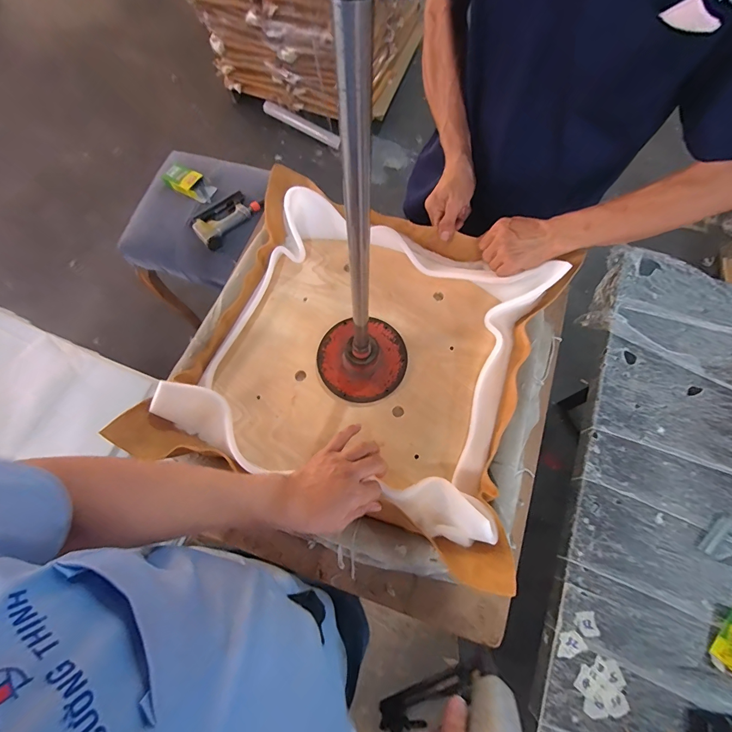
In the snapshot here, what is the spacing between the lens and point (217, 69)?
7.082 ft

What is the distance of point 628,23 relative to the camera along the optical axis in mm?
390

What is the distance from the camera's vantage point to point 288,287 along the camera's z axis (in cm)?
67.9

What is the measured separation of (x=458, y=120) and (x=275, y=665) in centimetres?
73.3

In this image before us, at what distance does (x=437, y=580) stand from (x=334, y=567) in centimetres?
15.5

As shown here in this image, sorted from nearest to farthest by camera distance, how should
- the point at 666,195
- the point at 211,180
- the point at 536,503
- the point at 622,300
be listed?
the point at 666,195 → the point at 622,300 → the point at 211,180 → the point at 536,503

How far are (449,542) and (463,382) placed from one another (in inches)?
9.51

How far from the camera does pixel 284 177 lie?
670 mm

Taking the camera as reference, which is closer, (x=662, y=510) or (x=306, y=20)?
(x=662, y=510)

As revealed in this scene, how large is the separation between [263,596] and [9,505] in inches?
8.38

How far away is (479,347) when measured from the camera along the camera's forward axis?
2.069ft

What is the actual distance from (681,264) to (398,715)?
1.284m

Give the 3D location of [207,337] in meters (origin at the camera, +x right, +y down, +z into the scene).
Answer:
(-0.263, -0.047, 0.621)

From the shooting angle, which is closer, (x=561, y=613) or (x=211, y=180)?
(x=561, y=613)

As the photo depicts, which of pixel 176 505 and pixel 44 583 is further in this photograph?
pixel 176 505

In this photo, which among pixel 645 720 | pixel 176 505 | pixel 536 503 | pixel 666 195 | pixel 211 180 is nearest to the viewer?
pixel 176 505

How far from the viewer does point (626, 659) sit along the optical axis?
767 mm

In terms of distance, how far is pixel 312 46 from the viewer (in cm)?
175.9

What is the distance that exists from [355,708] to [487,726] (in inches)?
37.94

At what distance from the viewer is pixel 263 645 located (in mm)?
298

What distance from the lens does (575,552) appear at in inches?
32.76

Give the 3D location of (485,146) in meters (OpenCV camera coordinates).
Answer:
(0.190, -0.348, 0.595)

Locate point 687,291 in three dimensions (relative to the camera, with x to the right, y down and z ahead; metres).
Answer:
(0.894, -0.208, 1.042)
